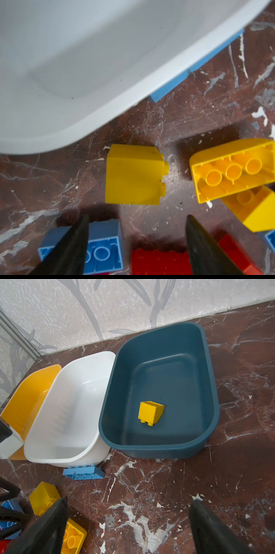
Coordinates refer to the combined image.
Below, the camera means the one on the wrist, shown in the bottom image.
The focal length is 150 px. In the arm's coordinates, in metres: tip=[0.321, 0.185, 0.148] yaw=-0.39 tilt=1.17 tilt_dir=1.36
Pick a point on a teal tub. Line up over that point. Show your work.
Teal tub: at (161, 450)
Going straight down, the gripper lands at: (168, 526)
Gap right in the picture: about 0.016 m (measured in the arm's xy plane; from this camera angle, the point appears left of the landing spot)
Gap up in the picture: about 0.065 m
Picture right, in the arm's axes = (cos(yaw), sin(yaw)) = (cos(-0.39), sin(-0.39)) = (0.925, -0.380)
Picture up, in the arm's axes = (-sin(yaw), cos(yaw)) = (0.380, 0.925)
Move = gap right * picture right + gap up * picture up = 0.016 * (0.925, -0.380) + 0.065 * (0.380, 0.925) = (0.040, 0.054) m
New position = tip + move = (0.321, 0.185) + (0.040, 0.054) = (0.361, 0.239) m
Distance to move = sqrt(0.040^2 + 0.054^2) = 0.067 m
Lined up before moving (within 0.02 m)? 0.067 >= 0.02, so no
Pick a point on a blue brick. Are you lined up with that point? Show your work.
Blue brick: at (83, 473)
Going straight down, the gripper lands at: (168, 526)
Gap right in the picture: about -0.117 m
Gap up in the picture: about 0.070 m
Picture right, in the arm's axes = (cos(yaw), sin(yaw)) = (cos(-0.39), sin(-0.39)) = (0.925, -0.380)
Picture up, in the arm's axes = (-sin(yaw), cos(yaw)) = (0.380, 0.925)
Move = gap right * picture right + gap up * picture up = -0.117 * (0.925, -0.380) + 0.070 * (0.380, 0.925) = (-0.082, 0.109) m
New position = tip + move = (0.321, 0.185) + (-0.082, 0.109) = (0.239, 0.294) m
Distance to move = sqrt((-0.082)^2 + 0.109^2) = 0.136 m
Lined up (within 0.02 m)? 0.136 >= 0.02, so no
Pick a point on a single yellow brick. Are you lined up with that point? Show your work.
Single yellow brick: at (150, 412)
Going straight down, the gripper lands at: (168, 526)
Gap right in the picture: about 0.004 m
Gap up in the picture: about 0.146 m
Picture right, in the arm's axes = (cos(yaw), sin(yaw)) = (cos(-0.39), sin(-0.39)) = (0.925, -0.380)
Picture up, in the arm's axes = (-sin(yaw), cos(yaw)) = (0.380, 0.925)
Move = gap right * picture right + gap up * picture up = 0.004 * (0.925, -0.380) + 0.146 * (0.380, 0.925) = (0.059, 0.134) m
New position = tip + move = (0.321, 0.185) + (0.059, 0.134) = (0.380, 0.319) m
Distance to move = sqrt(0.059^2 + 0.134^2) = 0.146 m
Lined up (within 0.02 m)? 0.146 >= 0.02, so no
